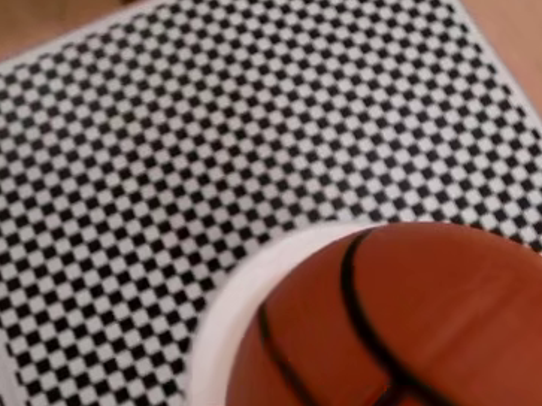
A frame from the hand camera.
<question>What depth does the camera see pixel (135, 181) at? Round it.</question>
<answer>approximately 25 cm</answer>
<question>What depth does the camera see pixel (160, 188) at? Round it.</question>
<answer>approximately 25 cm</answer>
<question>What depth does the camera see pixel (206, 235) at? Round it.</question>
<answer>approximately 25 cm</answer>
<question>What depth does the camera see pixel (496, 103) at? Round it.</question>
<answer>approximately 25 cm</answer>
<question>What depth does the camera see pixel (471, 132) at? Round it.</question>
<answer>approximately 25 cm</answer>
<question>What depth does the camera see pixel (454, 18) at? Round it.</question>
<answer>approximately 26 cm</answer>
